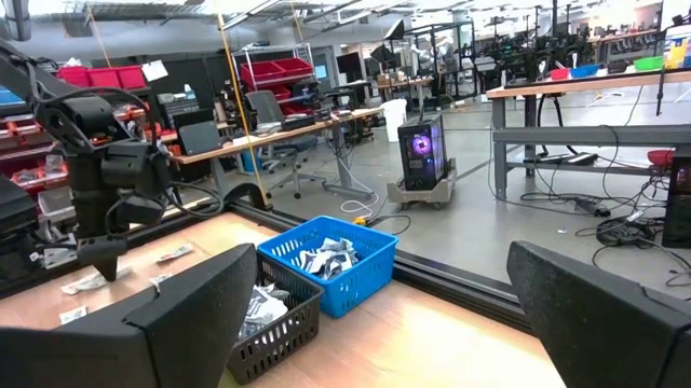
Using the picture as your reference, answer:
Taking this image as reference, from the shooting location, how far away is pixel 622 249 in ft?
5.450

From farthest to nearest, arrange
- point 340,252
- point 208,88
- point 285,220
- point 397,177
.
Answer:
1. point 208,88
2. point 397,177
3. point 285,220
4. point 340,252

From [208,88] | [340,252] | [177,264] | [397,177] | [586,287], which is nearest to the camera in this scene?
[586,287]

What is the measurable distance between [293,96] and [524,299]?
11.357 ft

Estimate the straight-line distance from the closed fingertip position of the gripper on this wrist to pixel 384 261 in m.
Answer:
0.310

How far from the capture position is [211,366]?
0.260ft

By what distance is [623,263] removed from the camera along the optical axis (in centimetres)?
155.3

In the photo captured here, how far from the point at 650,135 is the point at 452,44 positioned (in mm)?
2831

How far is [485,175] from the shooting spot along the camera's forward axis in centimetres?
290.2

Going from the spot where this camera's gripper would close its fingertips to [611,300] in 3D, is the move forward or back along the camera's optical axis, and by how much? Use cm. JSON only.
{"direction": "back", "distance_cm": 4.1}

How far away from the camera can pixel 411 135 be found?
2.413m

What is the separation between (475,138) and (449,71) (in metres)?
0.912

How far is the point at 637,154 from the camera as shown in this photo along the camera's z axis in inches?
87.44

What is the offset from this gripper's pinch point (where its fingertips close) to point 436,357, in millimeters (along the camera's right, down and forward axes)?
(70, 127, 203)

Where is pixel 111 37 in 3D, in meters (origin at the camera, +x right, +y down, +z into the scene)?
(-2.471, -1.666, 3.634)

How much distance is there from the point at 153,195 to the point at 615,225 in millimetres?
2209

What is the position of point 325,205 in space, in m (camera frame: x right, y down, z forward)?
(-0.172, 0.079, 2.817)

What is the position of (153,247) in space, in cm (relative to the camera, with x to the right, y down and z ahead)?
(-38.0, 10.2, 68.4)

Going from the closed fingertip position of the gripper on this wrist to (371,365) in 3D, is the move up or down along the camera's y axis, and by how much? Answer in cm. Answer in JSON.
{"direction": "down", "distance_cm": 13.5}

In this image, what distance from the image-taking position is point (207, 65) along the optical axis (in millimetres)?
3556

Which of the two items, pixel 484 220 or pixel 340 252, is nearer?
pixel 340 252

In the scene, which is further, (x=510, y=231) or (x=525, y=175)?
(x=525, y=175)

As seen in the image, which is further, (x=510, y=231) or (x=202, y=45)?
(x=202, y=45)

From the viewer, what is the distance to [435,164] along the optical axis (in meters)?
2.440

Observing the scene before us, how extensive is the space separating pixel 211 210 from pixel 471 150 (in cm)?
319.0

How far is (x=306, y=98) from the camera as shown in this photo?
10.891 ft

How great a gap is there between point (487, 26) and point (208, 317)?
181.18 inches
